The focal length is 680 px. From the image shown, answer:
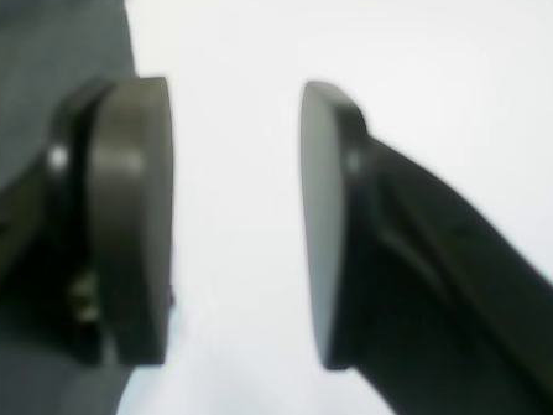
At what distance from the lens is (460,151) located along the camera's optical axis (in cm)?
28.1

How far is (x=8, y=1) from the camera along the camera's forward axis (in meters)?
0.17

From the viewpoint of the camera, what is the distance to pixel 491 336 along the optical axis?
0.07 meters

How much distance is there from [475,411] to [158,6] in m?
0.16

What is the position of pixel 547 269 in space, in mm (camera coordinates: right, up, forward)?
(118, -27, 310)

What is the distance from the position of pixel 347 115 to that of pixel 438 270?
0.093 ft

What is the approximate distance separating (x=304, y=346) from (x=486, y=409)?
16.5cm

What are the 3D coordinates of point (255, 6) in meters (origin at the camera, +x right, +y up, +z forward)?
(-0.007, 0.067, 0.224)

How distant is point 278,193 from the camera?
8.97 inches

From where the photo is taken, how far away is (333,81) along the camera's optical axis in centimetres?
24.4

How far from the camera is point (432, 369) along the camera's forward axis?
80 millimetres

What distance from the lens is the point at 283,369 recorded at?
22.6cm

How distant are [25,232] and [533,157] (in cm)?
27.3

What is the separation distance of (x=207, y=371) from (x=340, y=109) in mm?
133

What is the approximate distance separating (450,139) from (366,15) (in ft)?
0.20

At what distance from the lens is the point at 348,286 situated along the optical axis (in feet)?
0.30

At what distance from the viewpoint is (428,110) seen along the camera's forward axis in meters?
0.27

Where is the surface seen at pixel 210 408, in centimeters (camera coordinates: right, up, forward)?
(-2.1, -6.1, 20.9)
